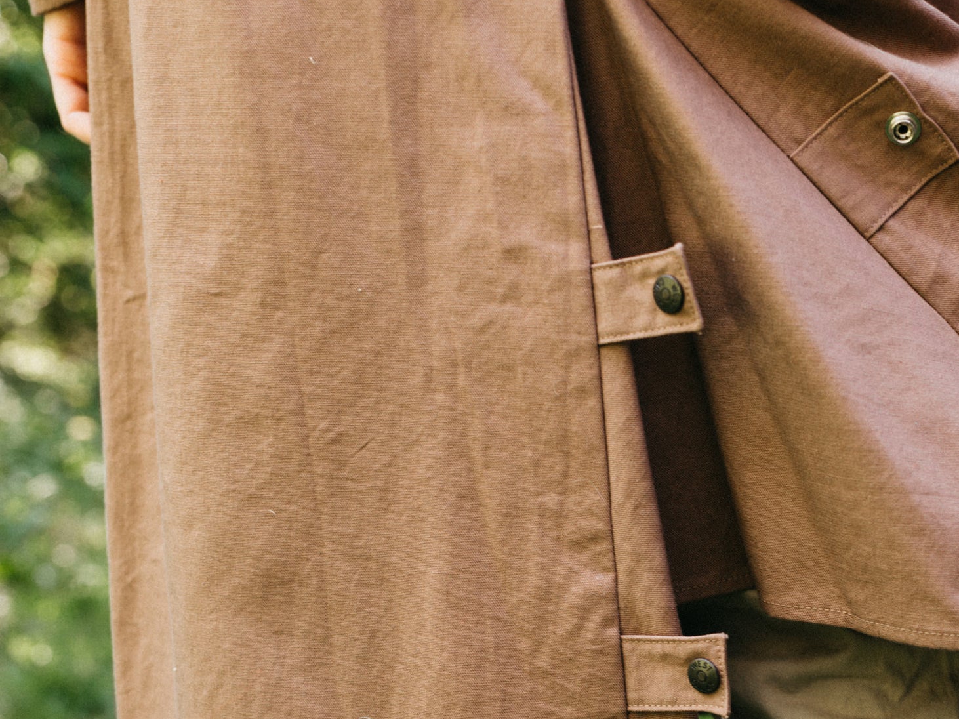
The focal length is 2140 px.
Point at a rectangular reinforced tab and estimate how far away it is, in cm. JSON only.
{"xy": [876, 155], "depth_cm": 91.0}
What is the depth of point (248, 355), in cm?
92.1
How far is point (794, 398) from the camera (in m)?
0.917
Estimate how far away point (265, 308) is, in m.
0.916
